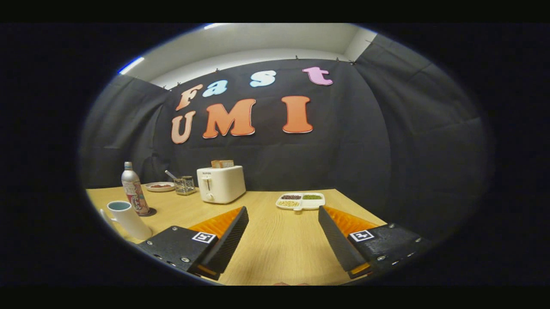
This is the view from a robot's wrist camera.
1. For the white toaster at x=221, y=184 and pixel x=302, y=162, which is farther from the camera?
pixel x=302, y=162
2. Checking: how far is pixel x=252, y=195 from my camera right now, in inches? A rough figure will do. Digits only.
23
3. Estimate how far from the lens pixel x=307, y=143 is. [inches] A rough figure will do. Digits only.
28
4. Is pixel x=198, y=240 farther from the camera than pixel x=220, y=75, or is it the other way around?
pixel x=220, y=75
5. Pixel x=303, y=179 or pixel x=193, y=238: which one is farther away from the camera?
pixel x=303, y=179
